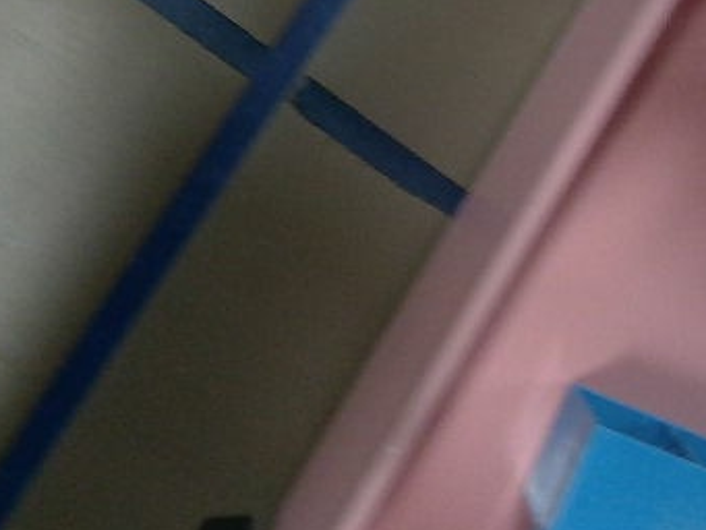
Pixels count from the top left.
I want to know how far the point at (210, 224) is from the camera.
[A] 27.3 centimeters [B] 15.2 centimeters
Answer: [A] 27.3 centimeters
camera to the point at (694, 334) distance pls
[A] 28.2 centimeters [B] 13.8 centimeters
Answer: [A] 28.2 centimeters
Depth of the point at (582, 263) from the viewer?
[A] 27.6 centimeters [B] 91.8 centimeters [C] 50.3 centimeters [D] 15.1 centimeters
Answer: [A] 27.6 centimeters
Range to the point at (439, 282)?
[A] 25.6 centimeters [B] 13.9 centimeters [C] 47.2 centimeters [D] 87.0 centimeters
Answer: [A] 25.6 centimeters
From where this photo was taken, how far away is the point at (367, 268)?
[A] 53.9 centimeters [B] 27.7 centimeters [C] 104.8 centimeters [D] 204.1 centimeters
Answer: [B] 27.7 centimeters
